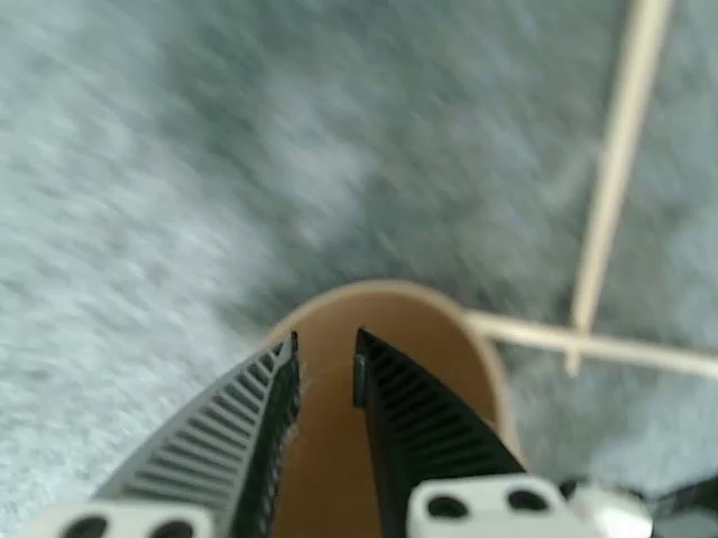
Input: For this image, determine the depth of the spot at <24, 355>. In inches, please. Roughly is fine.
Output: The depth of the spot at <24, 355> is 6 inches.
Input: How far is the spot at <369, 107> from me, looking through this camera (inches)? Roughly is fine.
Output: Along the camera's viewing axis, the spot at <369, 107> is 5 inches out.
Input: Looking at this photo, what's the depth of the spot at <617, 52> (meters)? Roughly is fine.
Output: The estimated depth of the spot at <617, 52> from the camera is 0.14 meters.
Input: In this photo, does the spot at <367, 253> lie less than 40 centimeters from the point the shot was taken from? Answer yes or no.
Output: Yes.
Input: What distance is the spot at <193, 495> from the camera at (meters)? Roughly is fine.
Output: In this image, the depth of the spot at <193, 495> is roughly 0.08 meters.
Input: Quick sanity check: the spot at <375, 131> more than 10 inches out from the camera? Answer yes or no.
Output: No.
